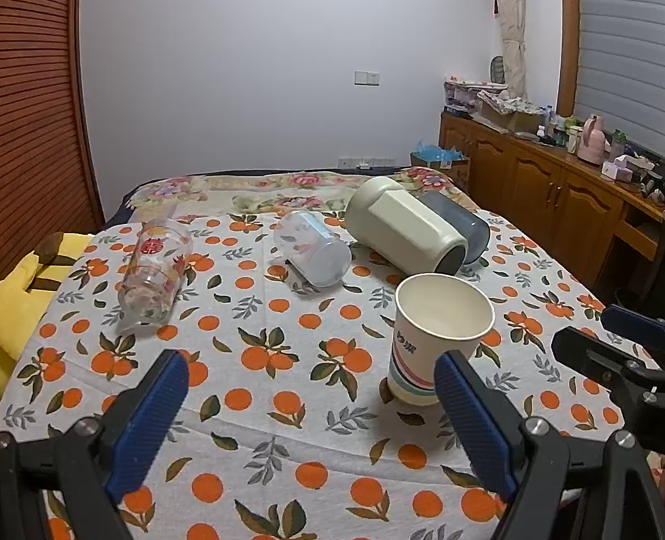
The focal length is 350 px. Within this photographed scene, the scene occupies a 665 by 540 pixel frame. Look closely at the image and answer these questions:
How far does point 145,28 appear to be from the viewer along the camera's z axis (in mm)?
1495

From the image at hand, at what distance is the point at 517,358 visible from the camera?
0.965 ft

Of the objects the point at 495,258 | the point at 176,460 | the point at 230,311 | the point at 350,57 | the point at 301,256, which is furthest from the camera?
the point at 350,57

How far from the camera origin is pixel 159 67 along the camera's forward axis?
1.67 metres

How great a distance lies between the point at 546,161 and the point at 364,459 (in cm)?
172.7

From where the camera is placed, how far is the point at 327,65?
1.94 meters

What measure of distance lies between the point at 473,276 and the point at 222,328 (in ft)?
0.99

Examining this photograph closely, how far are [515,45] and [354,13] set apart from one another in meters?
1.09

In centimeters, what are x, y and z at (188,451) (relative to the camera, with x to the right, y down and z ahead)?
(-9.6, 12.5, 20.0)

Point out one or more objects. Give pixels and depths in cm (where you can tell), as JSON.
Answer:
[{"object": "white paper cup", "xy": [438, 337], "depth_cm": 19.7}, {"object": "cream tumbler", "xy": [407, 227], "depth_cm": 36.6}, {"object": "dark blue cup", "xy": [458, 221]}, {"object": "frosted plastic cup", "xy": [311, 249], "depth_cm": 35.2}, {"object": "orange-print tablecloth", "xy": [260, 421], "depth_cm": 22.9}, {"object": "yellow cushion", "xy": [17, 303], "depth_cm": 38.0}]

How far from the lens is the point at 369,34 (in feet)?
6.10

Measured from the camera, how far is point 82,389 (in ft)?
0.73

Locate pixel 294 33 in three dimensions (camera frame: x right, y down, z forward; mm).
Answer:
(-216, -1456, 1770)

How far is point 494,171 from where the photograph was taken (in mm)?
1831

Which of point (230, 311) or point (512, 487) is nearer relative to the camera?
point (512, 487)

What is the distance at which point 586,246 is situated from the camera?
1266 millimetres

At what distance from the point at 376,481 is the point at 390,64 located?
7.838 ft

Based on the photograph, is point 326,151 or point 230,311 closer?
point 230,311
